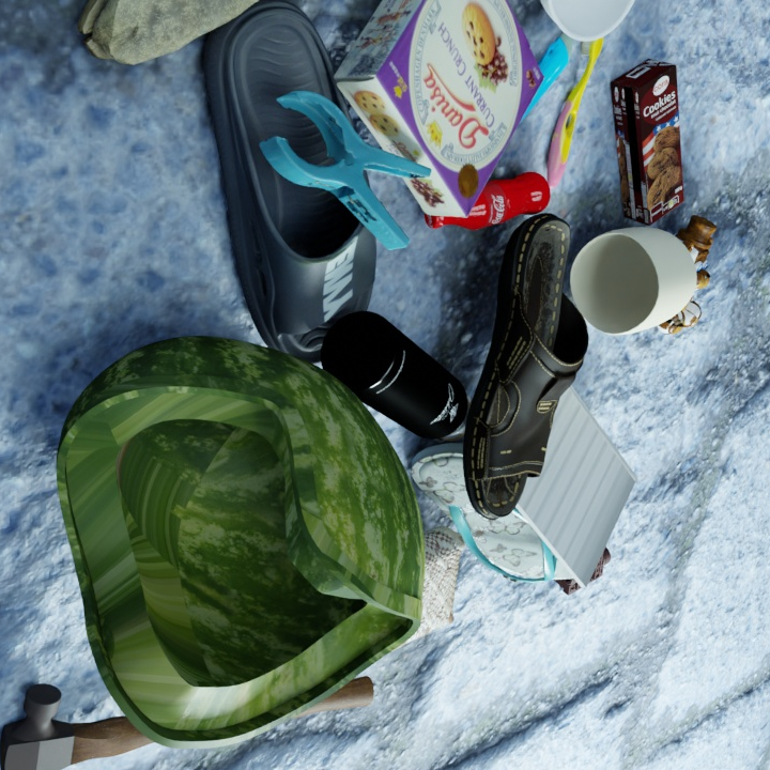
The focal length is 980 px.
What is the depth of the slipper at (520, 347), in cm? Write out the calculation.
Opposite edges: (562, 219), (493, 519)
Actual span across the view ≈ 26.4 cm
Span in pixels = sqrt((562 - 493)^2 + (519 - 219)^2) = 308 px
Depth = focal length * actual span / span in pixels = 980 * 26.4 / 308 = 84.0 cm
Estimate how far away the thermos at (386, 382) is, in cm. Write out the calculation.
Opposite edges: (331, 325), (458, 430)
Actual span across the view ≈ 13.6 cm
Span in pixels = sqrt((458 - 331)^2 + (430 - 325)^2) = 165 px
Depth = focal length * actual span / span in pixels = 980 * 13.6 / 165 = 80.8 cm
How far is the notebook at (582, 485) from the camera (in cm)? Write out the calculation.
Opposite edges: (572, 387), (584, 583)
Actual span across the view ≈ 19.0 cm
Span in pixels = sqrt((584 - 572)^2 + (583 - 387)^2) = 196 px
Depth = focal length * actual span / span in pixels = 980 * 19.0 / 196 = 95.0 cm
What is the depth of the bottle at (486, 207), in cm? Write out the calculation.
Opposite edges: (425, 221), (549, 185)
Actual span across the view ≈ 10.7 cm
Span in pixels = sqrt((549 - 425)^2 + (221 - 185)^2) = 129 px
Depth = focal length * actual span / span in pixels = 980 * 10.7 / 129 = 81.3 cm
